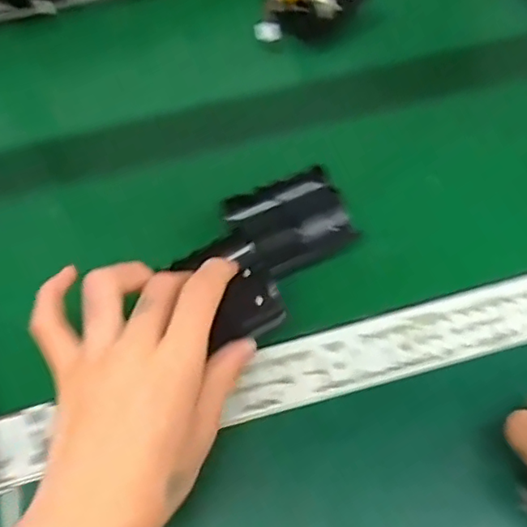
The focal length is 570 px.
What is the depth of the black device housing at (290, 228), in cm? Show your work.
Edges: (230, 230), (332, 183)
Actual span ≈ 7.8 cm
Span in the image = √((332 − 230)² + (230 − 183)²) = 112 px
Depth = focal length × actual span / span in the image = 570 × 7.8 / 112 = 39.7 cm
